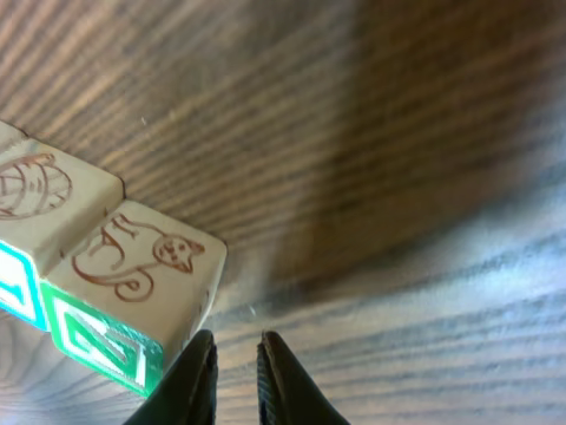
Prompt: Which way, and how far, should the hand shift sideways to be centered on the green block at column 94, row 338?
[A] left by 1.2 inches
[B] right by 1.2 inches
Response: A

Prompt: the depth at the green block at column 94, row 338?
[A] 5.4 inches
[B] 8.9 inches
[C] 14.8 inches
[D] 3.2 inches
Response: D

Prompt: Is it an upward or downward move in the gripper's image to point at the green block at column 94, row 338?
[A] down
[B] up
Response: B

